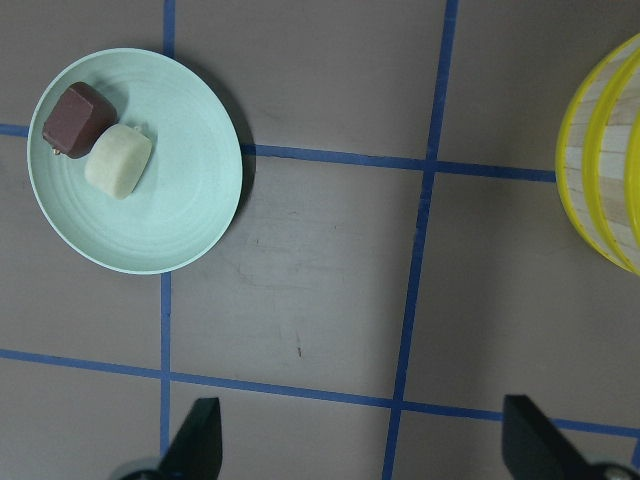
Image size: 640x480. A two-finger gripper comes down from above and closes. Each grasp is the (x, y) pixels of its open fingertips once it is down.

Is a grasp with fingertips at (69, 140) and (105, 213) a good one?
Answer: No

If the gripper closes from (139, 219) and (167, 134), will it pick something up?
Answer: No

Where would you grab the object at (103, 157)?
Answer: [[112, 201], [141, 117]]

